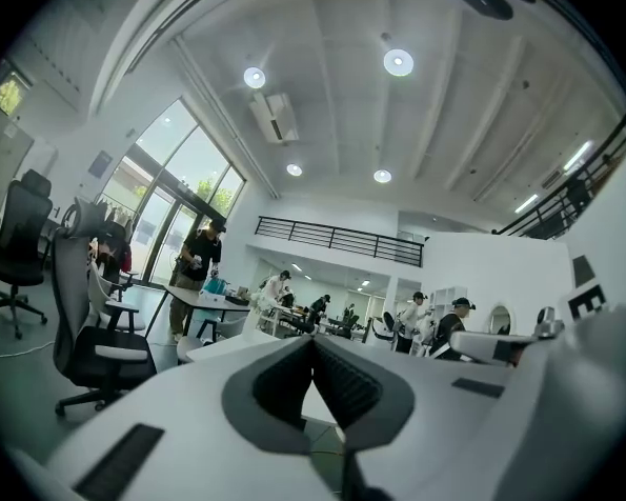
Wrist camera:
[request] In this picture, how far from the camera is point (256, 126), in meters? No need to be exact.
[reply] about 4.49 meters
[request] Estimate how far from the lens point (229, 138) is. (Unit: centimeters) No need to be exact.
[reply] about 393 centimeters
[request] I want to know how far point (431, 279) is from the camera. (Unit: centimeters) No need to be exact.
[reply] about 356 centimeters
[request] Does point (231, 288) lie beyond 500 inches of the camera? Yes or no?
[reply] no
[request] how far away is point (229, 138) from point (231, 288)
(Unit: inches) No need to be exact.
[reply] about 201 inches
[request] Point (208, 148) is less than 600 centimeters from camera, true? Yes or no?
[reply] yes
